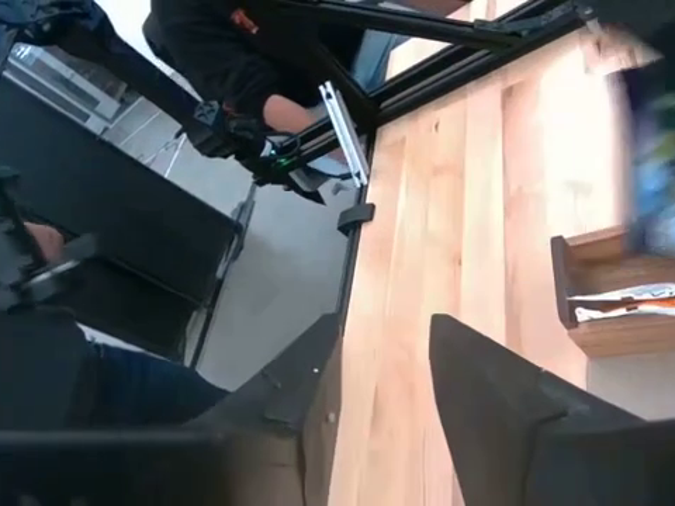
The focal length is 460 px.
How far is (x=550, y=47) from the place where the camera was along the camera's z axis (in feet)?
1.74

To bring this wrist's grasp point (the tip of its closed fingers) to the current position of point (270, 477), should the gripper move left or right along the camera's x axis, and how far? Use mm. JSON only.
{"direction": "left", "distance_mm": 19}

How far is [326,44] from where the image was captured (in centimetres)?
64.1

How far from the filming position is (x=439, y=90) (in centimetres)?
62.8

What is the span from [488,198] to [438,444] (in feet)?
0.83

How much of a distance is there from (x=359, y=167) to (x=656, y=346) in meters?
0.43

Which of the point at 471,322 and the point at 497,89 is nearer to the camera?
the point at 471,322

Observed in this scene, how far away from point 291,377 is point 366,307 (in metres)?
0.46

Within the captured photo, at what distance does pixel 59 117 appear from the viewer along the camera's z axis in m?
2.11

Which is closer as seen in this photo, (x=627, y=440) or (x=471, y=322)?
(x=627, y=440)

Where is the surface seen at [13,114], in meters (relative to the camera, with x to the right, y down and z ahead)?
(-1.399, -0.599, 1.982)

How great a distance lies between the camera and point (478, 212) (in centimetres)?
48.3

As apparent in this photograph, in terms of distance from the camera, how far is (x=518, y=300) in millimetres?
402

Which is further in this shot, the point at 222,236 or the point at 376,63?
the point at 222,236

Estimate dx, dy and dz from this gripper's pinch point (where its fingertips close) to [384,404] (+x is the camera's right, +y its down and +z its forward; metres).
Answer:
(0.034, 0.130, 0.338)

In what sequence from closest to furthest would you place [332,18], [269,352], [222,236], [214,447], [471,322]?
[214,447], [471,322], [332,18], [269,352], [222,236]

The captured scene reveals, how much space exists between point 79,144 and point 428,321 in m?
2.21

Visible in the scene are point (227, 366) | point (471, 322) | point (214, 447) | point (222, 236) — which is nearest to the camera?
point (214, 447)

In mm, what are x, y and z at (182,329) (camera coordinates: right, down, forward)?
(-827, 409, 2444)

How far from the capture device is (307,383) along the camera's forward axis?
0.227 feet

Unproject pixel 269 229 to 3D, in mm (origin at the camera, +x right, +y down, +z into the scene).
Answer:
(-373, -127, 2526)

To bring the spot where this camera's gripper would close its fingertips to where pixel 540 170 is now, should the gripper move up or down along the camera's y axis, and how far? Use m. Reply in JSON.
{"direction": "up", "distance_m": 0.102}

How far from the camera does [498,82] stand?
1.844 feet

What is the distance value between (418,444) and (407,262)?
0.655 feet

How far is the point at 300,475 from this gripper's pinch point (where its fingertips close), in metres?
0.06

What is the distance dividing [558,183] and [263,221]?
7.459 ft

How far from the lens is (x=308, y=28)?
1.895 feet
